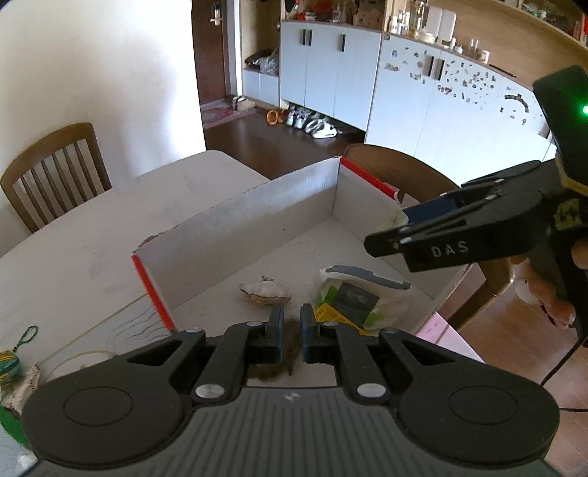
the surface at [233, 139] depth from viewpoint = 215.9 cm
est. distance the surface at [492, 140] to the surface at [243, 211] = 167.1 cm
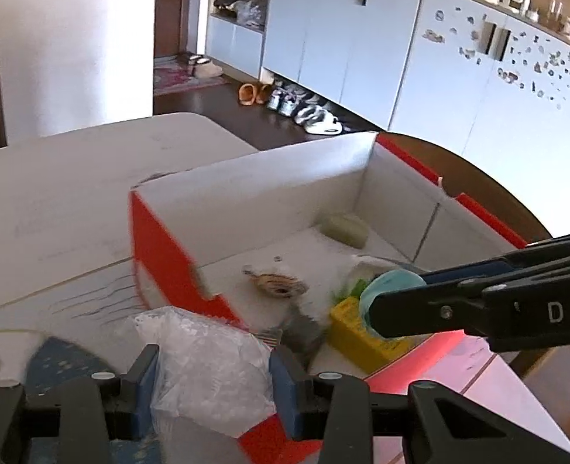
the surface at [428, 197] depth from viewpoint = 43.0 cm
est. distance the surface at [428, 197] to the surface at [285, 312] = 18.7 cm
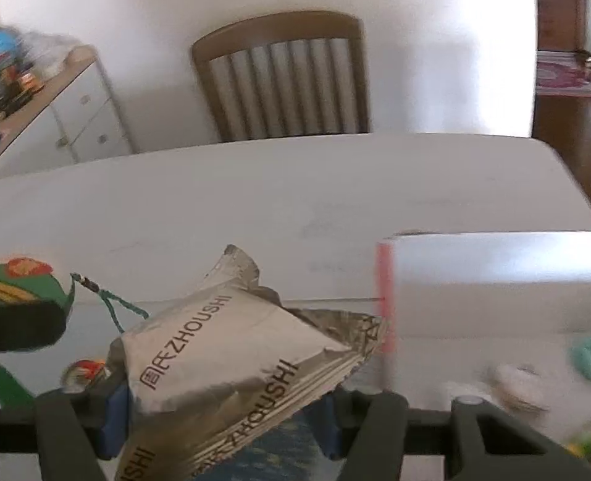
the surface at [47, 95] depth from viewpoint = 103.0 cm
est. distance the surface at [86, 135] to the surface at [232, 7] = 53.6 cm
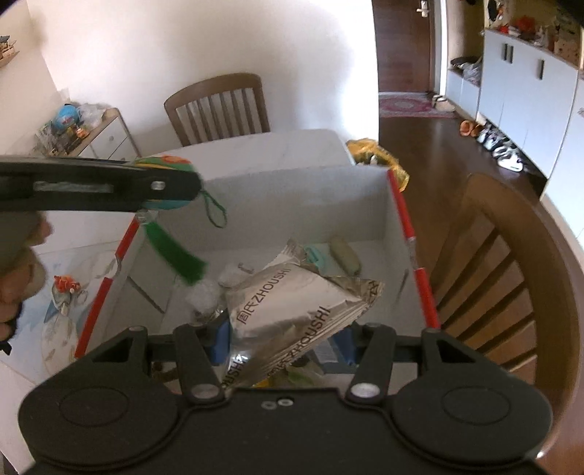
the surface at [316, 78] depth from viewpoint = 103.7 cm
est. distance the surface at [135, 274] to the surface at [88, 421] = 25.2 cm
